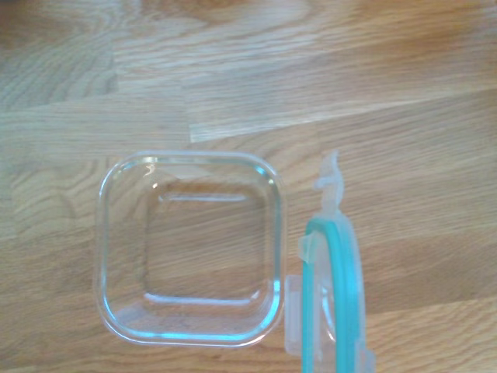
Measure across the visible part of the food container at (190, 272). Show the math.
Actual span: about 14.5 cm
Edge pixels: (234, 346), (236, 152)
Span in the image = sqrt((236 - 234)^2 + (346 - 152)^2) = 194 px
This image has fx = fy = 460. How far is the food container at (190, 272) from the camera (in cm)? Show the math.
Depth = focal length * actual span / span in the image = 460 * 14.5 / 194 = 34.4 cm
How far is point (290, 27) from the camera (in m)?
0.372
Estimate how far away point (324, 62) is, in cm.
36.8
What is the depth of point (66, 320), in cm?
37.0
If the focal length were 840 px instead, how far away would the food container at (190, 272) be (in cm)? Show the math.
Depth = focal length * actual span / span in the image = 840 * 14.5 / 194 = 62.8 cm
